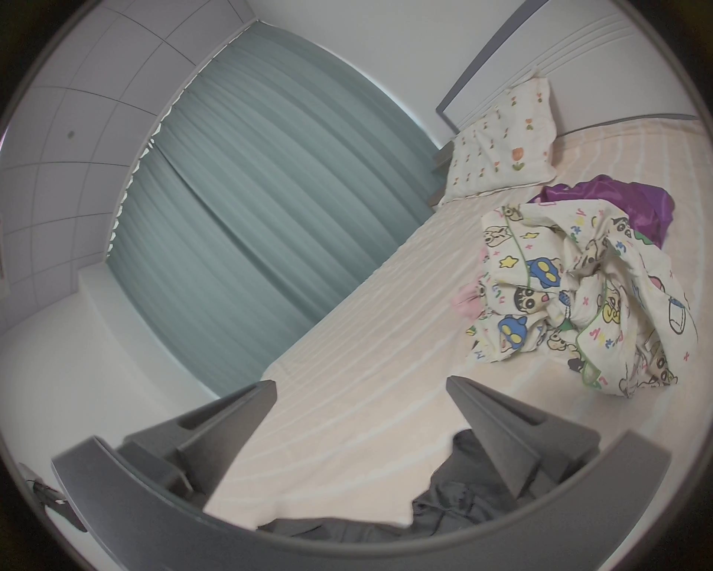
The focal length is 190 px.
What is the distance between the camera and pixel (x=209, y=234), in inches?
52.1 inches
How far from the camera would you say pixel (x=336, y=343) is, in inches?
27.8 inches
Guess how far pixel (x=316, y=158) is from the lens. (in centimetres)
120.1 centimetres
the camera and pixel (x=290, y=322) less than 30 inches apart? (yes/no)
no
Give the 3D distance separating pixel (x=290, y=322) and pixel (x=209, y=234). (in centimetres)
101.1 centimetres
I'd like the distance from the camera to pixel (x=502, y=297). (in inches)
7.5 inches
